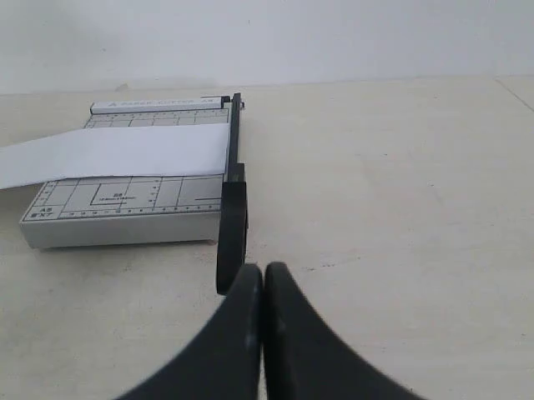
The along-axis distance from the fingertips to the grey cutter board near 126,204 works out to 24.3 centimeters.
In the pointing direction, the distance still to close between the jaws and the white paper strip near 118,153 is 32.5 centimeters.
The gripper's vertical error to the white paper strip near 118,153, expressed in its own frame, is 5.4 centimeters down.
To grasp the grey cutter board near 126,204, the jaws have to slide left.
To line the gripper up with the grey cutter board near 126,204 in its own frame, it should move 12.2 centimeters left and 7.7 centimeters down.
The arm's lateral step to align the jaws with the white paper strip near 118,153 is 15.3 centimeters left.
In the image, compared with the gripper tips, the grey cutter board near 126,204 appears higher.
